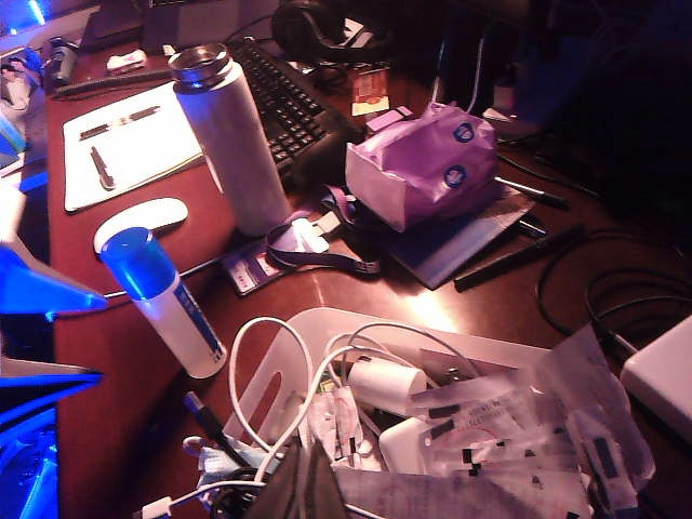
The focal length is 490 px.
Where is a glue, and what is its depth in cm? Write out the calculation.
Pixel: (162, 293)
Endpoints: (146, 318), (186, 289)
Size in the image = √((186 − 146)² + (318 − 289)²) = 49 px
Actual size ≈ 3.8 cm
Distance = focal length × actual size ÷ size in the image = 490 × 3.8 ÷ 49 = 38.0 cm
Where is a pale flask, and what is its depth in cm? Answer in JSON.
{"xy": [233, 141], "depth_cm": 47.4}
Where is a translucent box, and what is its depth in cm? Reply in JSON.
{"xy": [313, 323], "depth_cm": 35.6}
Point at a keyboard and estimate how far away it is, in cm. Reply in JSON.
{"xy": [287, 103], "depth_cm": 71.0}
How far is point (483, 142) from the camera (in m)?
0.496
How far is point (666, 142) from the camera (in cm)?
51.2
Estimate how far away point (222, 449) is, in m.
0.290
